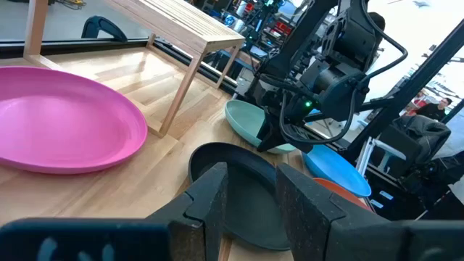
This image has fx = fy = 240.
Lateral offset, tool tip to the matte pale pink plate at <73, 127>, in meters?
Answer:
0.216 m left
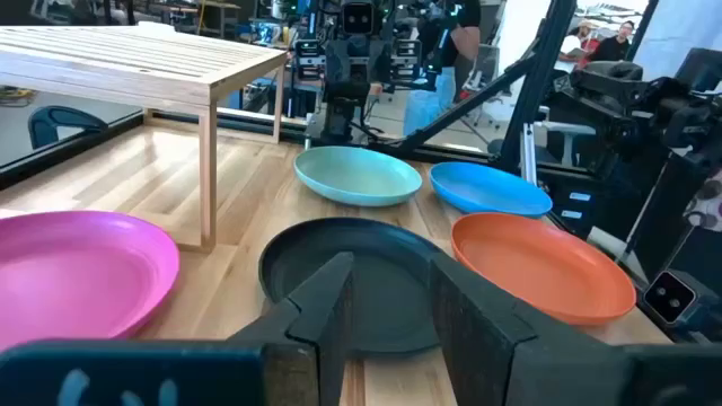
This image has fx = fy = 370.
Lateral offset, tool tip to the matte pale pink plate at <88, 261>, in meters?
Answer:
0.257 m left
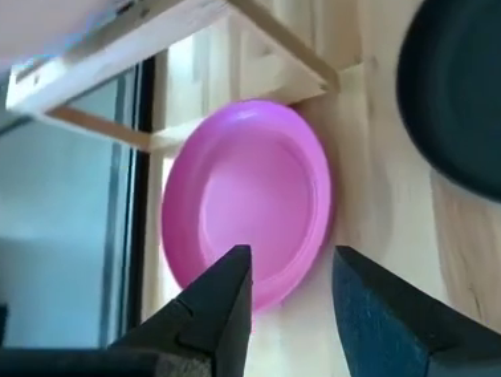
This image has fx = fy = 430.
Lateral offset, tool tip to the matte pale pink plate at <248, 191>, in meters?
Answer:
0.021 m left
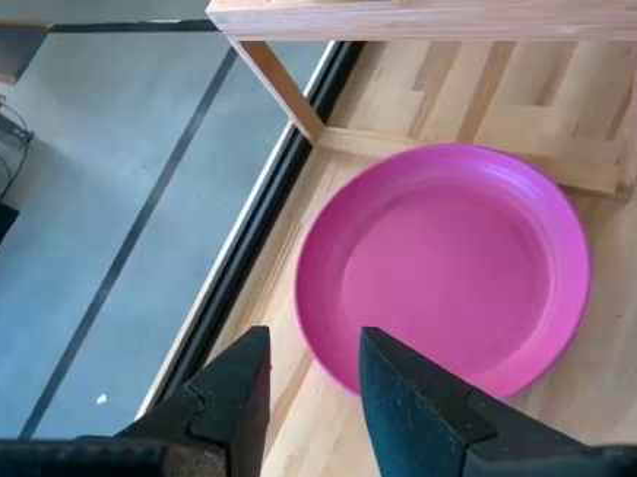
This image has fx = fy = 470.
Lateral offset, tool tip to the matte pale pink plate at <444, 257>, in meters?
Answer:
0.109 m right
